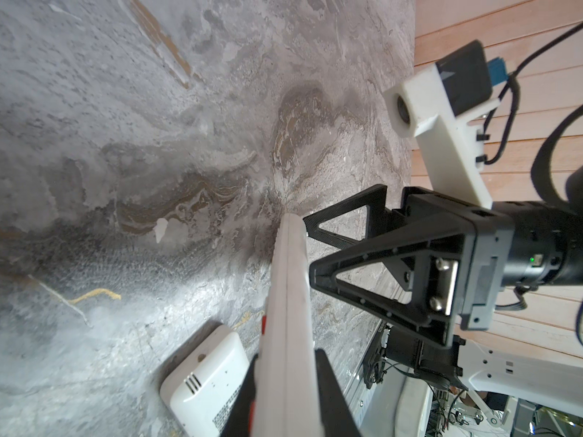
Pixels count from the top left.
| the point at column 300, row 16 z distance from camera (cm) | 22 |
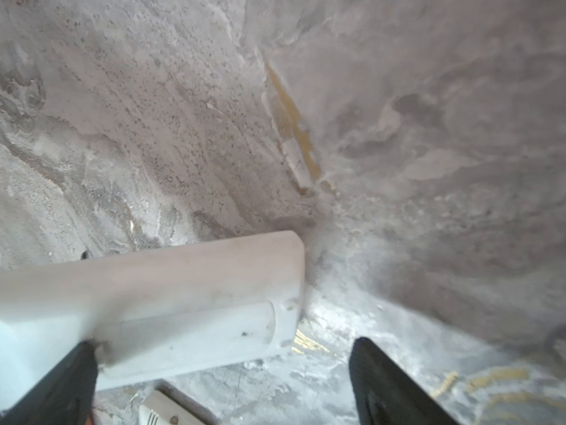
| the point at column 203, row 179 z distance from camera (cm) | 14 |
